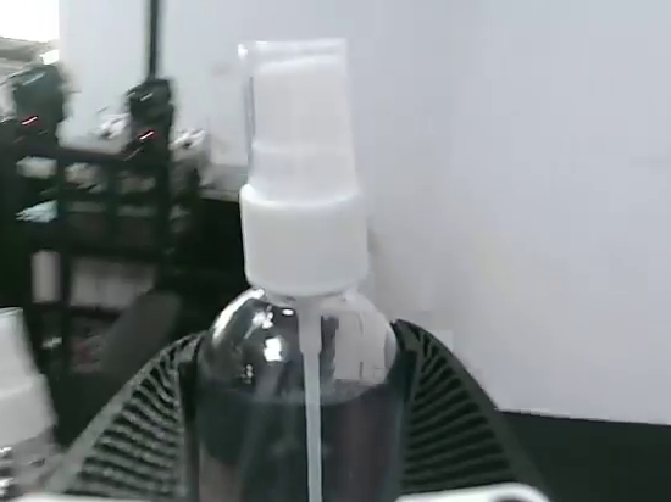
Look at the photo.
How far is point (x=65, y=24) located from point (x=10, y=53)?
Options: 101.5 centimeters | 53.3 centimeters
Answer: 53.3 centimeters
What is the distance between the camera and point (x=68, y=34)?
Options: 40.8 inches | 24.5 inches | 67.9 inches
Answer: 67.9 inches
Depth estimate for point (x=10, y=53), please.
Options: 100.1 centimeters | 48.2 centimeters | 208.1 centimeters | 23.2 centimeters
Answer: 208.1 centimeters
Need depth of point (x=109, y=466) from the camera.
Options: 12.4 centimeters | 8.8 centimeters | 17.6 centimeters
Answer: 8.8 centimeters
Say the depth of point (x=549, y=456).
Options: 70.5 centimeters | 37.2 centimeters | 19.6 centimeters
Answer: 37.2 centimeters
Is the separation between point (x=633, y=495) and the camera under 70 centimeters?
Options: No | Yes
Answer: Yes
